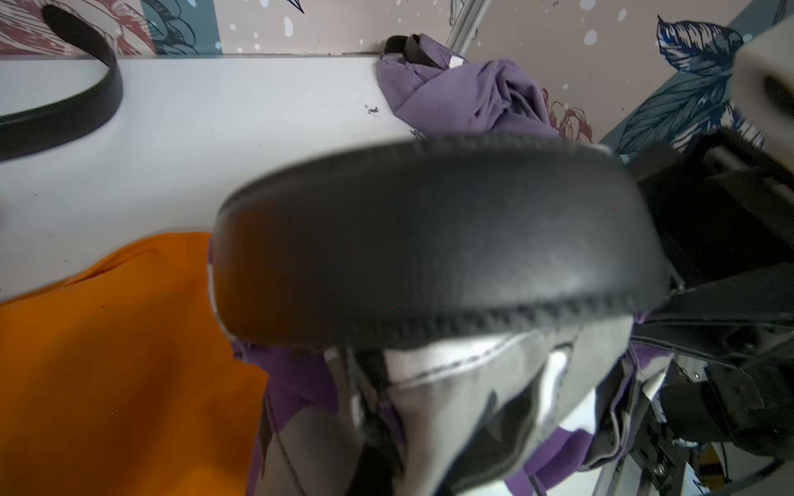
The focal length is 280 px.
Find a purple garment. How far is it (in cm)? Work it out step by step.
Pixel: (481, 97)
Endpoints: (379, 85), (538, 86)
Size in the image = √((538 - 379)² + (86 - 85)²) = 159 px
True size ≈ 29.0 cm
Depth = focal length × true size / size in the image = 280 × 29.0 / 159 = 51.1 cm
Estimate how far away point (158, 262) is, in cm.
24.4
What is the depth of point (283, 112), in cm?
41.2
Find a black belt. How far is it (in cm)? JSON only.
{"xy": [70, 119], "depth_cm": 26.7}
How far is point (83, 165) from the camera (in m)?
0.275
